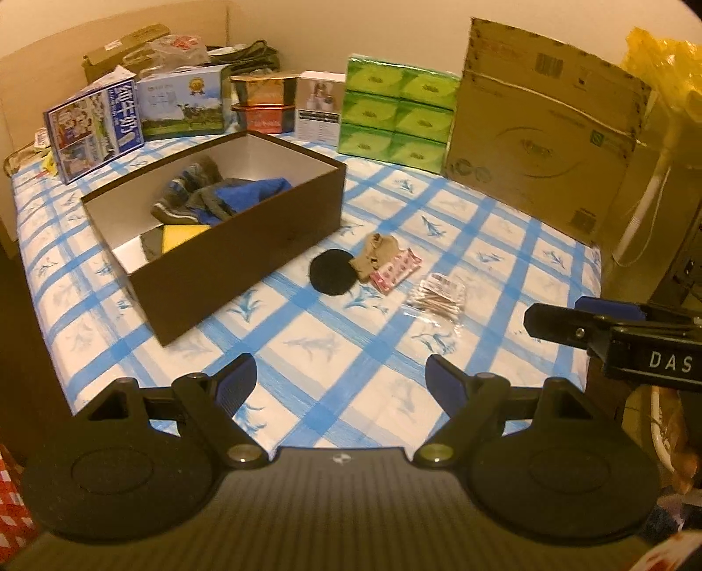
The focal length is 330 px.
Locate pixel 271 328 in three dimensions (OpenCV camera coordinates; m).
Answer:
(-0.084, 0.060, 0.389)

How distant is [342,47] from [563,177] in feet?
3.77

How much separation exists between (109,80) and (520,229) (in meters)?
1.25

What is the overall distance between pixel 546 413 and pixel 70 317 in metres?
0.53

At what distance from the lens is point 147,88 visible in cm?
71.7

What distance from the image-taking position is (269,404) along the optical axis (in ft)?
1.04

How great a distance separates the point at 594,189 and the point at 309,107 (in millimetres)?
705

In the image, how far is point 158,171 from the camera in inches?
18.13

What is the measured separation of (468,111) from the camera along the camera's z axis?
61.4 cm

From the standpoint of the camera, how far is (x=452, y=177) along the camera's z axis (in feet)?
2.40

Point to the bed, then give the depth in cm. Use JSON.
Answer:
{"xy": [351, 352], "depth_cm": 37.4}

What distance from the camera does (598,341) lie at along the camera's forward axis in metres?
0.12

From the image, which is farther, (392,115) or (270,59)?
(270,59)

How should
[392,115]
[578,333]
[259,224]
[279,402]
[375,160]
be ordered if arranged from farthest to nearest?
[375,160] → [392,115] → [259,224] → [279,402] → [578,333]

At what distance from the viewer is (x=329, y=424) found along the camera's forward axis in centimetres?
30.7

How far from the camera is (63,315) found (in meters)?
0.35

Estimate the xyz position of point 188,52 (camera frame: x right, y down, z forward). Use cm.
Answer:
(-64.7, -95.6, 102.5)

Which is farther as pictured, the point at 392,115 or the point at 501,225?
the point at 392,115
